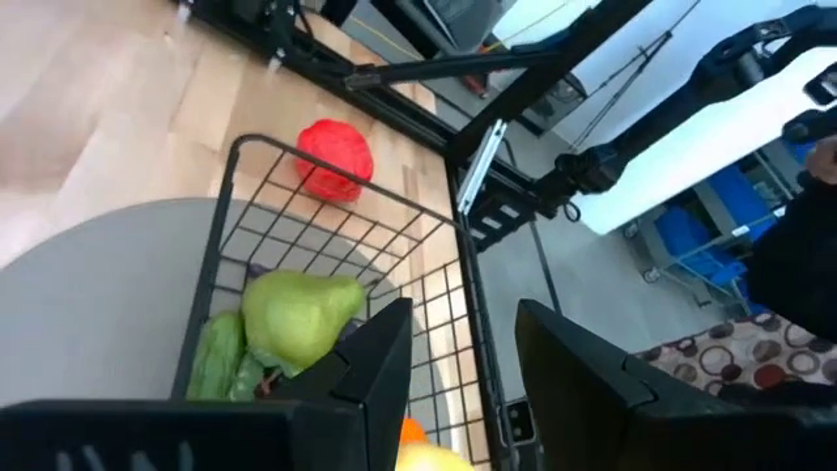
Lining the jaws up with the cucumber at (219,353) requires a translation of 14.4 centimetres to the left and 10.9 centimetres down.
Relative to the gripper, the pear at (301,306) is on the left.
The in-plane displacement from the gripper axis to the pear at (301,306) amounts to 9.5 centimetres to the left and 8.9 centimetres down.
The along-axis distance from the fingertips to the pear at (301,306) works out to 16.5 centimetres.
